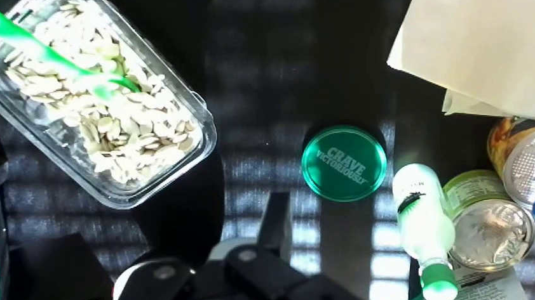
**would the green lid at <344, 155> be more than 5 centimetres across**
yes

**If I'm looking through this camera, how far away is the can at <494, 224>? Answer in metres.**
It's 0.439 metres away.

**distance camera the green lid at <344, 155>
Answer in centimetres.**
Roughly 47.3 centimetres from the viewpoint.

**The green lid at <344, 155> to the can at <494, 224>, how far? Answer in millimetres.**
They're about 159 millimetres apart.

